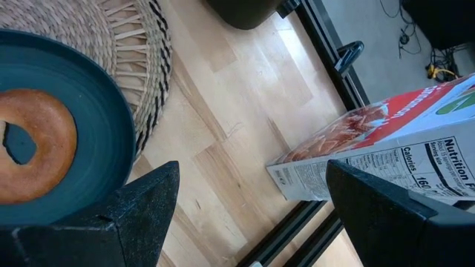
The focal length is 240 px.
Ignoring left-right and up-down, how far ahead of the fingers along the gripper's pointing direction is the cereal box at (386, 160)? 5.7 centimetres
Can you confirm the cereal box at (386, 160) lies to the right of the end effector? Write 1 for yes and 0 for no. 1
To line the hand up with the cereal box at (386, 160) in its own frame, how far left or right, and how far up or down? 9.7 centimetres right and 2.4 centimetres down
